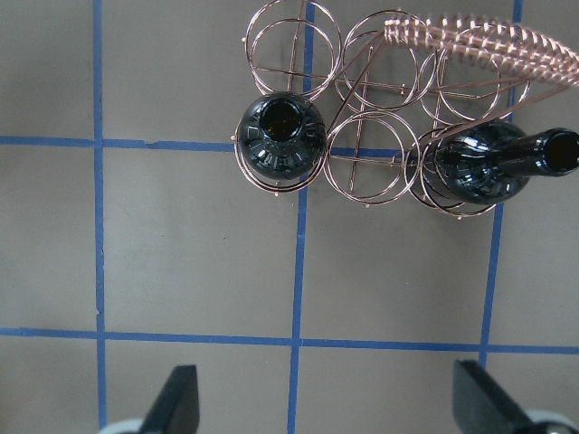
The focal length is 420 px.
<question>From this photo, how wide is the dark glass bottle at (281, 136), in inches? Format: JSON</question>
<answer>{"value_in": 2.7}</answer>
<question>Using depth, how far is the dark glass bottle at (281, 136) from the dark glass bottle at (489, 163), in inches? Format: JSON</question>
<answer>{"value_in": 6.7}</answer>
